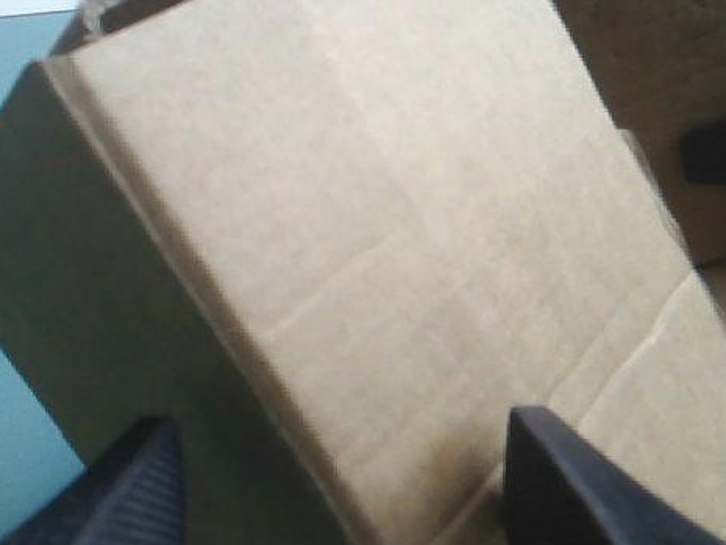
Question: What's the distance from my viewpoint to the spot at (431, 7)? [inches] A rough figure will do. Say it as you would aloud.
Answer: six inches

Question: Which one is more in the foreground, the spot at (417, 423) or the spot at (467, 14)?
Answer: the spot at (417, 423)

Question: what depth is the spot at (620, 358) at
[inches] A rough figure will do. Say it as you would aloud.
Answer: seven inches

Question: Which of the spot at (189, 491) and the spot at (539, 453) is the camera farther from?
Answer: the spot at (189, 491)

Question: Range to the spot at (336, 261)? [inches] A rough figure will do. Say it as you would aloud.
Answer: five inches

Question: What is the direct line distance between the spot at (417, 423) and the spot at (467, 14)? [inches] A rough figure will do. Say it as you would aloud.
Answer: four inches

